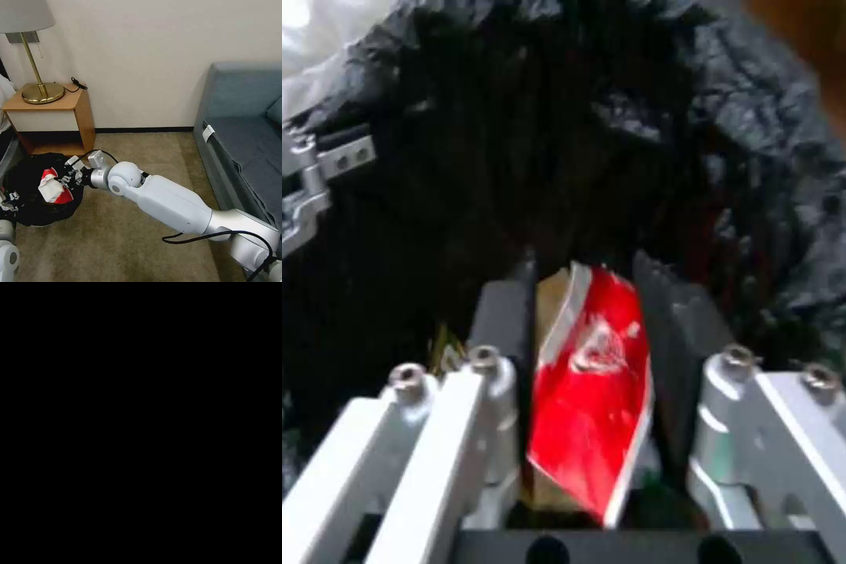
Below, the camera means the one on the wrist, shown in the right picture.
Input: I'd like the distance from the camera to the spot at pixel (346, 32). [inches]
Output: 16.9 in
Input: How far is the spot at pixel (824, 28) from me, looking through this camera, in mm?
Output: 692 mm
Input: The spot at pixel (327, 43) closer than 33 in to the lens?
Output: yes
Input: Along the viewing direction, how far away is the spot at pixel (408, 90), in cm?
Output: 23.4 cm
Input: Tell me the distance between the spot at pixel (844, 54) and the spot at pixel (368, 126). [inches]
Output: 33.2 in
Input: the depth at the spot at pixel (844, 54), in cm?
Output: 71.9 cm
